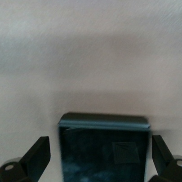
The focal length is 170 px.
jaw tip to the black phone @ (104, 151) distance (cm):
2.8
